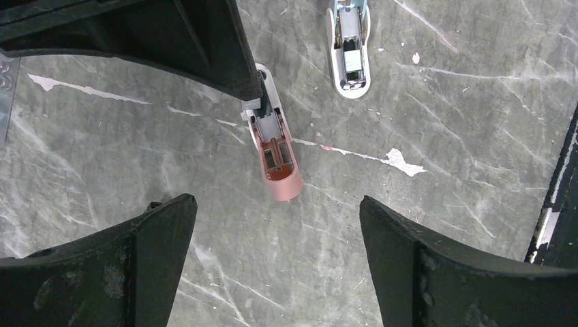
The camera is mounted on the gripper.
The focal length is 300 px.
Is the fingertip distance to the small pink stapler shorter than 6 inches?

Yes.

